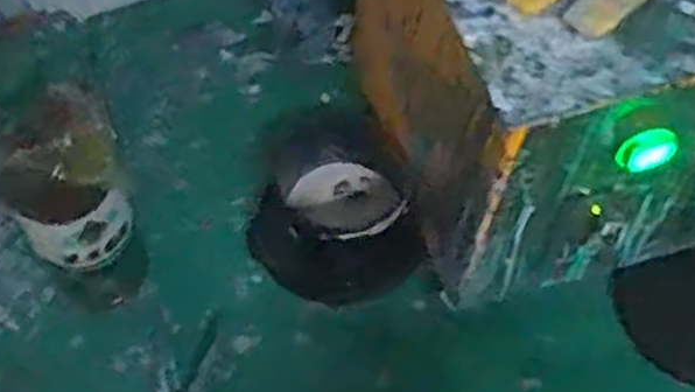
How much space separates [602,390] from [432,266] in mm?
138

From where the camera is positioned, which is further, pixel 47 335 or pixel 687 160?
pixel 47 335

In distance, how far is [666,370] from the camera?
59.6 centimetres

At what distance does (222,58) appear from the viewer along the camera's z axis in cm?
70.9

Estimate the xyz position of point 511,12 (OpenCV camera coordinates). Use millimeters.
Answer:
(78, -88, 433)

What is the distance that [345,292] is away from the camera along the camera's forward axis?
61.4 centimetres

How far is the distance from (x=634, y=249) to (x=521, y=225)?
0.110 m

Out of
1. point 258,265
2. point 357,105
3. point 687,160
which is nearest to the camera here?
point 687,160

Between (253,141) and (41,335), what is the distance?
0.680ft

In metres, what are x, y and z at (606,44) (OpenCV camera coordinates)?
(0.119, -0.069, 0.420)

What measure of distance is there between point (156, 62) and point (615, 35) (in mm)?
400

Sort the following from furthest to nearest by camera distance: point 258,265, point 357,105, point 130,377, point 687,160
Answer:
point 357,105 > point 258,265 > point 130,377 > point 687,160

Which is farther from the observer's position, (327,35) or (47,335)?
(327,35)

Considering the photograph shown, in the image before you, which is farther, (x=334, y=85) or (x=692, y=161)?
(x=334, y=85)

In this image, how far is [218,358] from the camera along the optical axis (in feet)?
1.868

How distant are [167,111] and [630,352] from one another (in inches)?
14.73

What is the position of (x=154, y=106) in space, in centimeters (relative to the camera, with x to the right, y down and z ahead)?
(-14.9, -6.9, 67.7)

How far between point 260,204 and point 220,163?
1.74 inches

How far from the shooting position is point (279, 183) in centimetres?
64.9

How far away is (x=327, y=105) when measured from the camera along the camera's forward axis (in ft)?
2.236

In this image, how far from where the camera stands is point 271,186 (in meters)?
0.646

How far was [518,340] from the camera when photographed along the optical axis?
0.612m

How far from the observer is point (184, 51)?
28.31 inches
